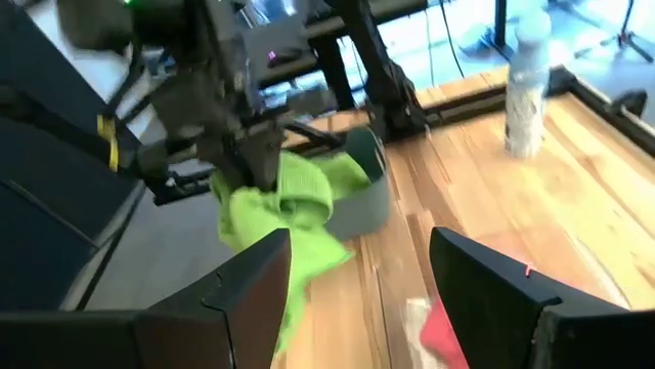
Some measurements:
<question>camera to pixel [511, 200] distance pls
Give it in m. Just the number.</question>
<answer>0.563</answer>
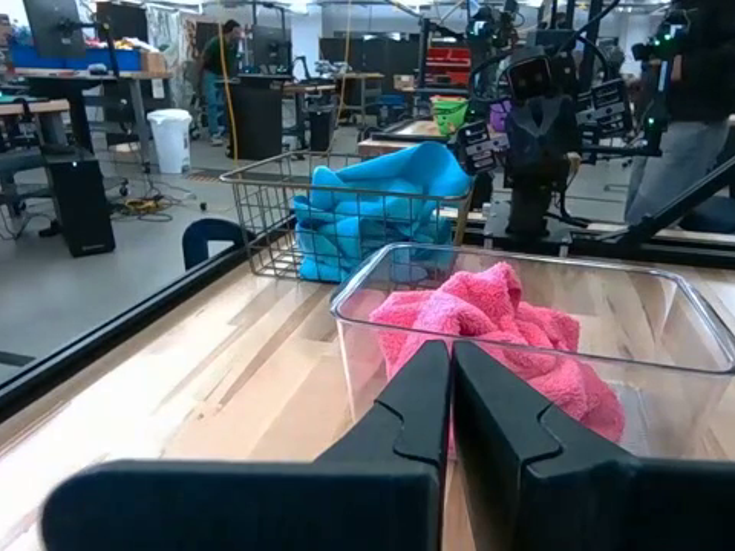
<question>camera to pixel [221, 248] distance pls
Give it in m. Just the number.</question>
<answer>0.694</answer>
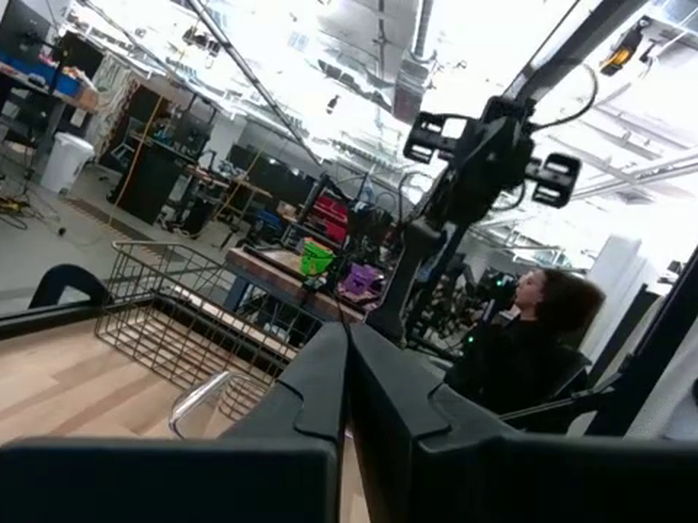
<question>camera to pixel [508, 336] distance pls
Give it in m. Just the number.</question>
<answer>1.880</answer>
